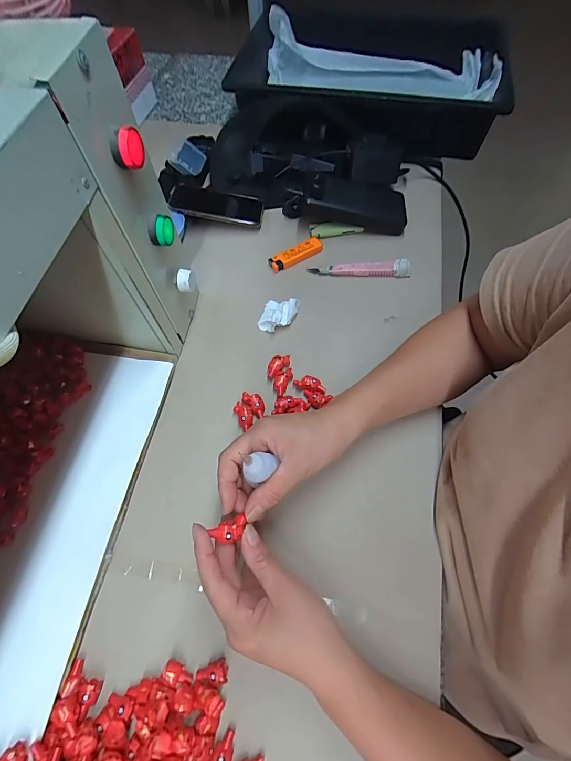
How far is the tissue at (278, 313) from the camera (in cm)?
45.8
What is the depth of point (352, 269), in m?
0.484
